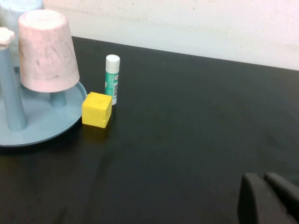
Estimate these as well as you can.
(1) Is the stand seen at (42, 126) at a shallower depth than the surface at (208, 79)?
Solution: yes
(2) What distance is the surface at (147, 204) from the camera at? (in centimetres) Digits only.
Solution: 30.7
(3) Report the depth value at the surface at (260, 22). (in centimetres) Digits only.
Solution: 53.4
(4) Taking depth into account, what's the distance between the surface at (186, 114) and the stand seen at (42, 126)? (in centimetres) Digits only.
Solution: 20.7
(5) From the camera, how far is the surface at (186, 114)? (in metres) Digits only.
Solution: 0.431
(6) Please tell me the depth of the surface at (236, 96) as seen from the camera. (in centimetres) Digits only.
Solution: 48.5
